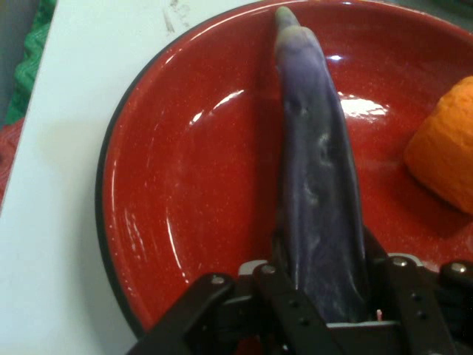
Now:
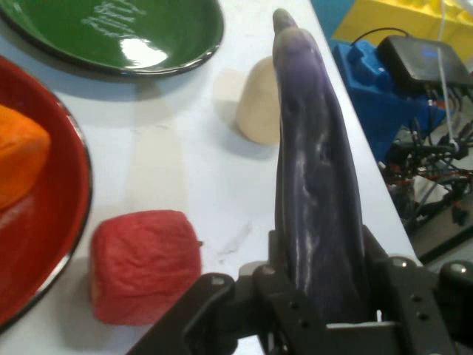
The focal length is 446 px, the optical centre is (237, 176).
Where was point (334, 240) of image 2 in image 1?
moved
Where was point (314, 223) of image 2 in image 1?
moved
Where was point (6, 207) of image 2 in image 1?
out of view
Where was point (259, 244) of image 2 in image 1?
out of view
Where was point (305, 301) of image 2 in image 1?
on the gripper
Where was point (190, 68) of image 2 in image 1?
out of view
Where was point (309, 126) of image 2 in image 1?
moved
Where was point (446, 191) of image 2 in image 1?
out of view
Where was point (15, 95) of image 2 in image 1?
[457, 62]
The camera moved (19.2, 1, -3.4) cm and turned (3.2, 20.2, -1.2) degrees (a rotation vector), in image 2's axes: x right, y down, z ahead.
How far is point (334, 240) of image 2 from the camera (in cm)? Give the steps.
Same point in image 1: it moved, so can't triangulate
Estimated depth ≈ 16.5 cm
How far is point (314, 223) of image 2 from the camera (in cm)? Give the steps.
Same point in image 1: it moved, so can't triangulate
Estimated depth ≈ 16.8 cm
